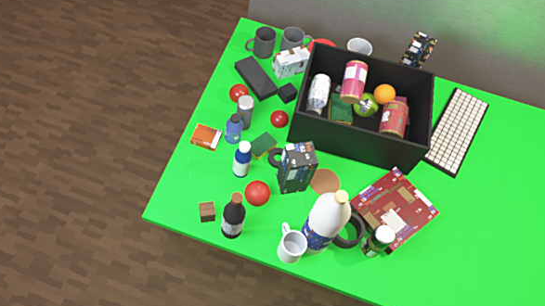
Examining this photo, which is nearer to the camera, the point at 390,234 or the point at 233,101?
the point at 390,234

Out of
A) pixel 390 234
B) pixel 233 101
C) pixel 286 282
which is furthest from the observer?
pixel 286 282

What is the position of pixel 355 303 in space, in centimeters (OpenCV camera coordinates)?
(33.8, 62.3, 191.5)

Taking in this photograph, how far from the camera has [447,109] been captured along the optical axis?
1.600 metres

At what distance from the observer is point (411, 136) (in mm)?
1500

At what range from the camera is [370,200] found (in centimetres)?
135.5

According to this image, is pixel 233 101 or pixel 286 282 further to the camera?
pixel 286 282

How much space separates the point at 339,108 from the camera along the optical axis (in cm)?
150.6

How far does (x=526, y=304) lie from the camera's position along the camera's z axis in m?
1.313

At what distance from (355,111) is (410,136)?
0.198 m

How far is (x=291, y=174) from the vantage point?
1252mm

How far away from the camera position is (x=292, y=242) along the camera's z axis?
129.6 centimetres

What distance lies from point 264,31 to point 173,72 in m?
0.919

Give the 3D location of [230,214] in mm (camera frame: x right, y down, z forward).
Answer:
(-108, 157, 1142)

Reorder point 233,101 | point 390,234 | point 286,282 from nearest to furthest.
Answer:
point 390,234 → point 233,101 → point 286,282

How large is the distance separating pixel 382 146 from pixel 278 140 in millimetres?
325

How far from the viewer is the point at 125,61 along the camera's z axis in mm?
2359

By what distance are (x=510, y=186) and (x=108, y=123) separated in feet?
5.660

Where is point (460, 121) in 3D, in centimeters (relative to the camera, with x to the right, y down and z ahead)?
(64.2, -10.8, 157.8)

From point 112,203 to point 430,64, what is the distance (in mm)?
1477

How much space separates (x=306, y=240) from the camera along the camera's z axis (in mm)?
1234

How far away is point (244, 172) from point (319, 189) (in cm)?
23.8
